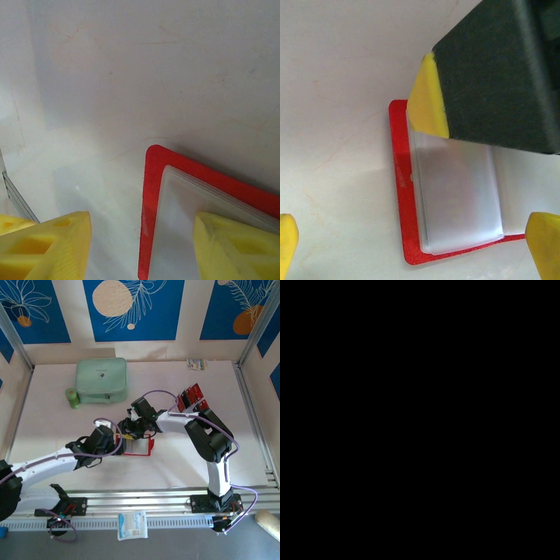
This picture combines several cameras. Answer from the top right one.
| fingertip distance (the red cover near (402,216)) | 6.1 centimeters |
